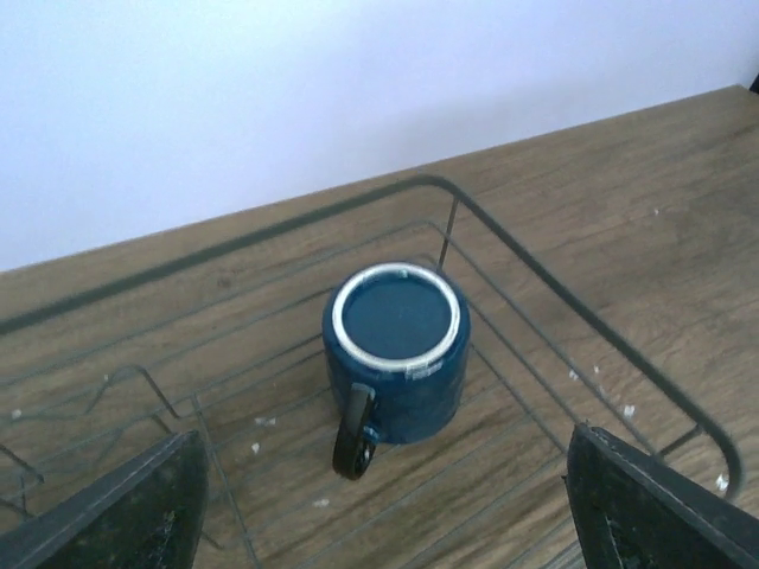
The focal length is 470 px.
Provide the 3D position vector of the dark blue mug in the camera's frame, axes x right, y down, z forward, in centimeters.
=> [0.7, 2.1, 25.3]
